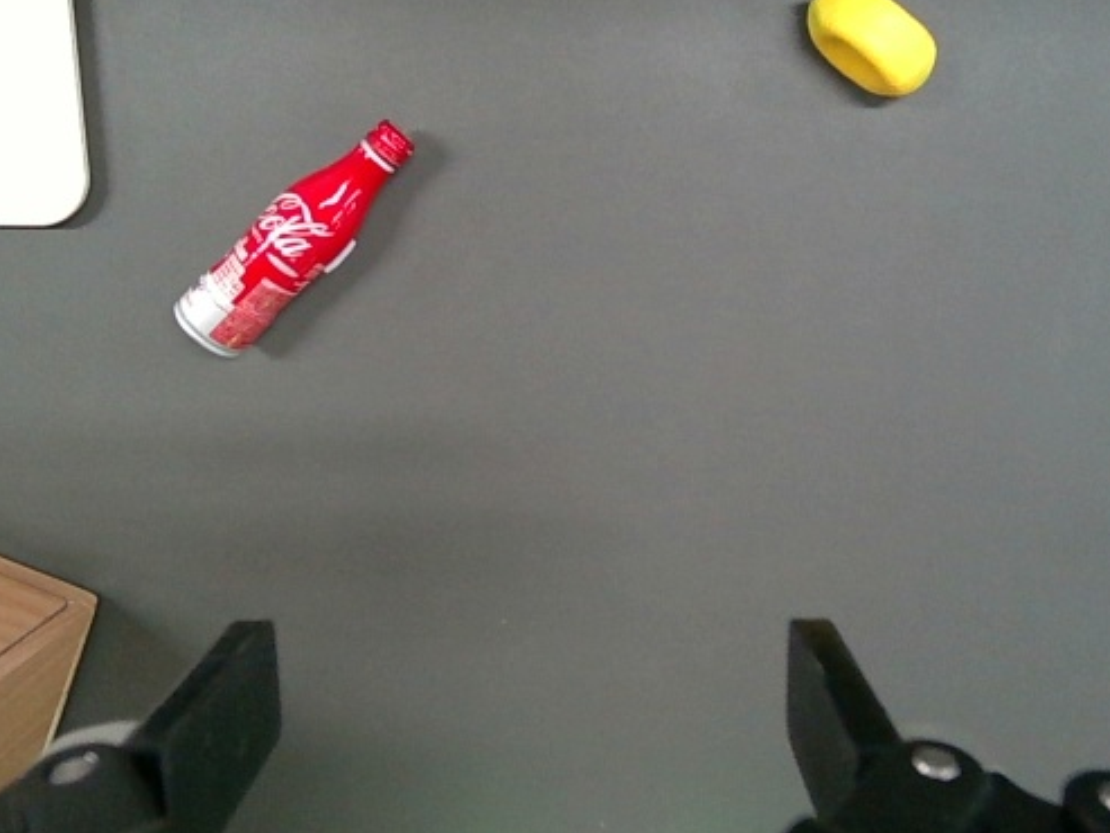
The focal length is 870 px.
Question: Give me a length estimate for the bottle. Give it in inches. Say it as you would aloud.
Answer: Eight inches

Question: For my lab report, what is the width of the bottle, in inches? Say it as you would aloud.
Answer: Two inches

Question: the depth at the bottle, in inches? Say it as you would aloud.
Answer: Twenty-one inches

